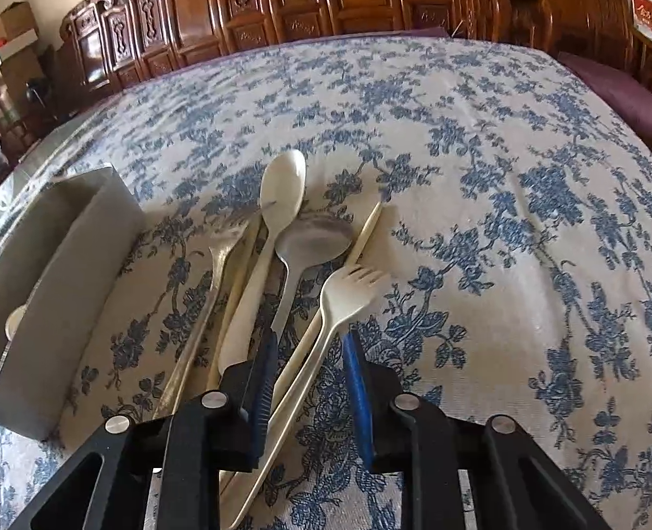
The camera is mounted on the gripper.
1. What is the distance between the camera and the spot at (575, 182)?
Approximately 7 in.
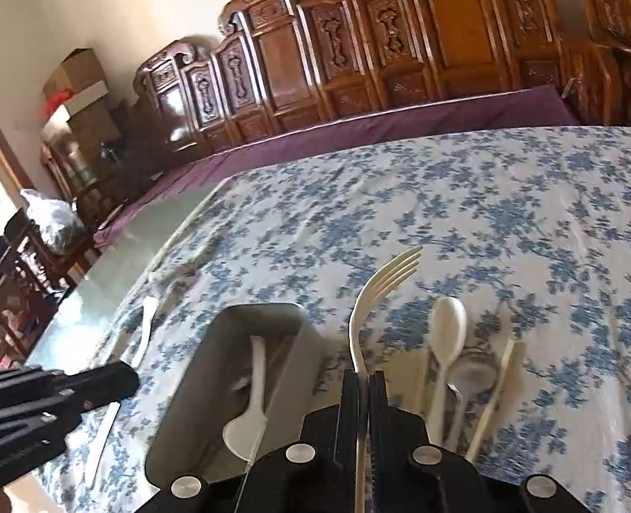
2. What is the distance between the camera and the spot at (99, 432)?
Approximately 16 in.
